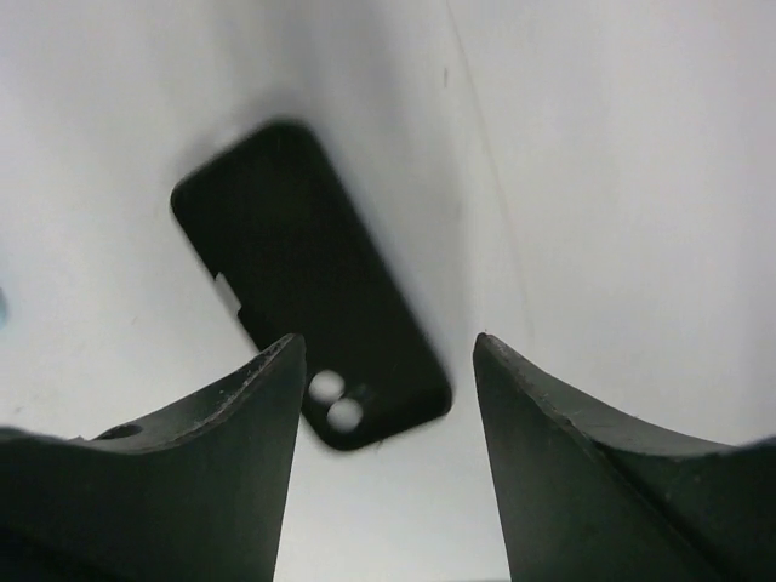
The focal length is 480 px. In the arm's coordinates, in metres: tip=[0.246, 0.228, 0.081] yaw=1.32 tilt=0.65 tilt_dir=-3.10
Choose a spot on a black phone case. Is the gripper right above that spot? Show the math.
Black phone case: at (264, 212)
Where the gripper would land: (417, 283)
Error right in the image ≈ -0.068 m
Error up in the image ≈ 0.031 m
Image right, in the arm's axes = (cos(yaw), sin(yaw)) = (cos(1.32), sin(1.32)) = (0.248, 0.969)
Image up, in the arm's axes = (-sin(yaw), cos(yaw)) = (-0.969, 0.248)
Move = error right · image right + error up · image up = -0.068 · (0.248, 0.969) + 0.031 · (-0.969, 0.248) = (-0.047, -0.058) m
New position = tip + move = (0.246, 0.228) + (-0.047, -0.058) = (0.199, 0.170) m
Distance to move = √((-0.047)² + (-0.058)²) = 0.075 m
Lined up (within 0.02 m)? 0.075 ≥ 0.02, so no
